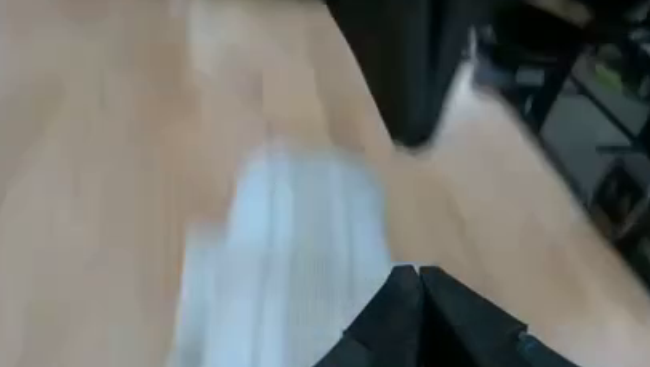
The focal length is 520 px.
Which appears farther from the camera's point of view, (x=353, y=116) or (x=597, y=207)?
(x=353, y=116)

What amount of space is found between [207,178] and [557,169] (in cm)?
28.7

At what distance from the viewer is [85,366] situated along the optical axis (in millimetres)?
213

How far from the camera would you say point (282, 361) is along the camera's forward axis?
23.0 cm

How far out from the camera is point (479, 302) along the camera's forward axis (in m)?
0.084

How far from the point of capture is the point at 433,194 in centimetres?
36.0

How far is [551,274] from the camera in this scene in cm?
31.3

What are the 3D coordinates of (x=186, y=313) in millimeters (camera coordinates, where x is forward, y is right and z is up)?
(242, -63, -60)

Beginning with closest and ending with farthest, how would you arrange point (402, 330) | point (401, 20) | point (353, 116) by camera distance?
1. point (402, 330)
2. point (401, 20)
3. point (353, 116)

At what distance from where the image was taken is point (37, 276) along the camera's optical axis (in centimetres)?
24.4

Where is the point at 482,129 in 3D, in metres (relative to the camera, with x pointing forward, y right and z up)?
(0.461, 0.143, 0.049)

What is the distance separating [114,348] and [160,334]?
0.75 inches

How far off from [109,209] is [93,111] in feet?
0.331

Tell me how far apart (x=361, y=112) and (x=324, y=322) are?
226 millimetres

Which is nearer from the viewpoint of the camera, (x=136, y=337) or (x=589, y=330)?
(x=136, y=337)

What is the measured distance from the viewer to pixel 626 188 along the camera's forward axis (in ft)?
1.095

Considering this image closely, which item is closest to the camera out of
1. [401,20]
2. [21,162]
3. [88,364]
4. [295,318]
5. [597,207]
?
[401,20]

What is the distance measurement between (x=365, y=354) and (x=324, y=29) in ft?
1.763

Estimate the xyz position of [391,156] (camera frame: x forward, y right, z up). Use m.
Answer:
(0.391, 0.051, 0.020)

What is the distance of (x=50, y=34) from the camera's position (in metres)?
0.434

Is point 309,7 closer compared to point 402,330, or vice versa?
point 402,330

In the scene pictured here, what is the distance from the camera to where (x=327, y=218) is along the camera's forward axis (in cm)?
31.2

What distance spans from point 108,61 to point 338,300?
278 mm
